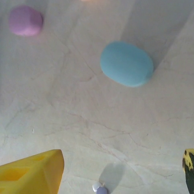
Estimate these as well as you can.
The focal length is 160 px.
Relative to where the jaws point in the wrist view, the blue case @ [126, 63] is 32 millimeters up.
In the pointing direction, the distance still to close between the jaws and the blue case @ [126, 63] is 93 millimeters.
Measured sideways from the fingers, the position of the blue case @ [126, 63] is 4 millimeters to the right.
